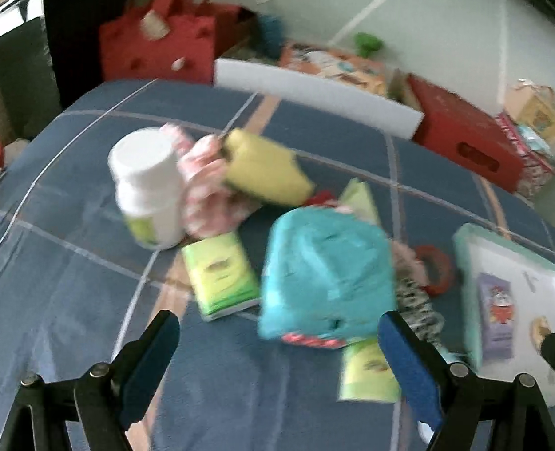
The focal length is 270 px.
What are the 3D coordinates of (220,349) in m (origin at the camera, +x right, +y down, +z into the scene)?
(-0.044, 0.094, 0.191)

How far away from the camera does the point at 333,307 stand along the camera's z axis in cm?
14.1

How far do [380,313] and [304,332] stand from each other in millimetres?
46

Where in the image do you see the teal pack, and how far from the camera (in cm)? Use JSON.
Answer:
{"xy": [325, 277], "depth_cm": 14.9}

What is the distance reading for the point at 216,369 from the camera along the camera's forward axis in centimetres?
18.1

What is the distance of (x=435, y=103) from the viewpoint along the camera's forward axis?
0.492m

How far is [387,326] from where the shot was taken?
3.91 inches

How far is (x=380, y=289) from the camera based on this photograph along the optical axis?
0.152 meters

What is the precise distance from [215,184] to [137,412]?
6.73 inches

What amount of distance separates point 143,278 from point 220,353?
93 millimetres

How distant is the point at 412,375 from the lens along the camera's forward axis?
0.242ft

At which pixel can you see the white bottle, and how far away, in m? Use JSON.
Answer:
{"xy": [149, 188], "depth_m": 0.175}

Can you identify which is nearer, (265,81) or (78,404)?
(78,404)

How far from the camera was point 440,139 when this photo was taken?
19.68 inches

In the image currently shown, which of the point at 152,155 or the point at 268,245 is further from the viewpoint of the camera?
the point at 268,245

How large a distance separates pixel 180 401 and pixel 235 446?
2.07 inches

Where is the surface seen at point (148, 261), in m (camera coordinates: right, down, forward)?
(-0.116, 0.031, 0.225)

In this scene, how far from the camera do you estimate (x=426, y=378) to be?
0.212 ft
